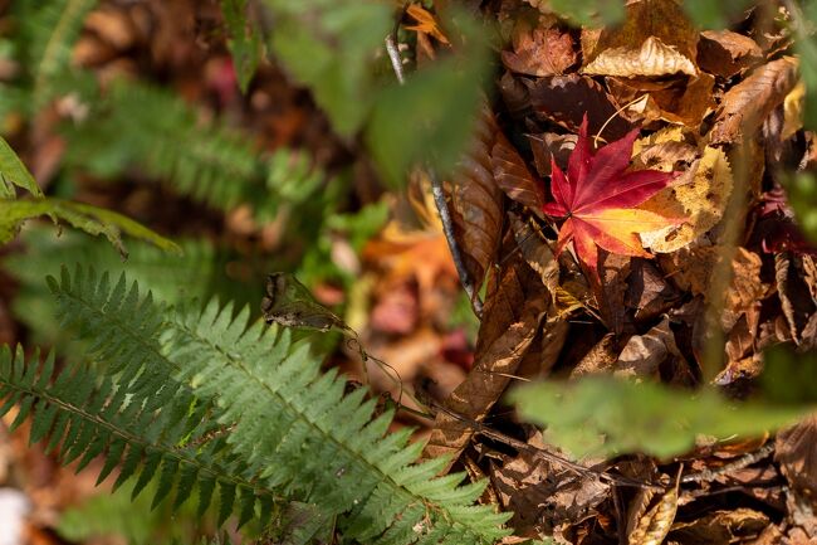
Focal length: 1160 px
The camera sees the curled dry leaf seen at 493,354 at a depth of 52 cm.
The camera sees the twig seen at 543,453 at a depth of 51 cm.
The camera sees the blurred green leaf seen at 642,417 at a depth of 37 cm.
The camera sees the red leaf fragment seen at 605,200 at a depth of 50 cm.
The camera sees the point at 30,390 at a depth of 51 cm.
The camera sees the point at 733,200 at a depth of 49 cm.
